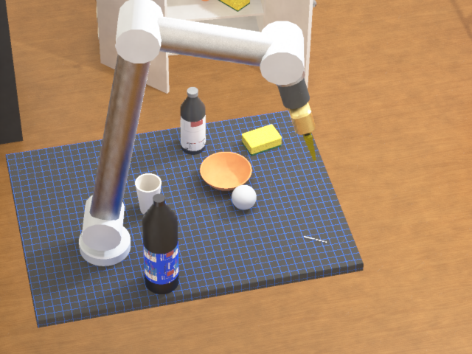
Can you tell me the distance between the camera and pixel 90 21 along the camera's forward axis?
19.950ft

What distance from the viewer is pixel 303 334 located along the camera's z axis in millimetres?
4954

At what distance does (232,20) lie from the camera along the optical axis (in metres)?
6.073

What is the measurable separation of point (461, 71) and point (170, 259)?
2463mm

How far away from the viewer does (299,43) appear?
11.426 feet

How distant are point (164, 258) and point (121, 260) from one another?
208 millimetres

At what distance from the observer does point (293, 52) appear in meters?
3.442

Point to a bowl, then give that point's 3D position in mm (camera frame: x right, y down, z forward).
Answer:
[226, 170], at (-28, -17, 4146)

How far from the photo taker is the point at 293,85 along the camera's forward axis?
11.562 feet

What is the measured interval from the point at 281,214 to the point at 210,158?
0.262 m

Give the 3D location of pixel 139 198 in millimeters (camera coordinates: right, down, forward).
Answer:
(-256, 56, 3985)

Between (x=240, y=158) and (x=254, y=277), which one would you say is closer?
(x=254, y=277)

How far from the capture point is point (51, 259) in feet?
12.839

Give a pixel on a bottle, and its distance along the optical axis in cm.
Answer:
(192, 123), 410.9 cm

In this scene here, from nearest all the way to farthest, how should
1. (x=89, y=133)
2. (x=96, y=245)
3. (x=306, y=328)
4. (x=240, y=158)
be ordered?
1. (x=96, y=245)
2. (x=240, y=158)
3. (x=306, y=328)
4. (x=89, y=133)

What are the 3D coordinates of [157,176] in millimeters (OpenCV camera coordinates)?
(-209, -1, 3989)

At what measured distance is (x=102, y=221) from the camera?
380.6cm

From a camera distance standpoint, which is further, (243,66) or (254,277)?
(243,66)

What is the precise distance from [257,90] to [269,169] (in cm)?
166.9
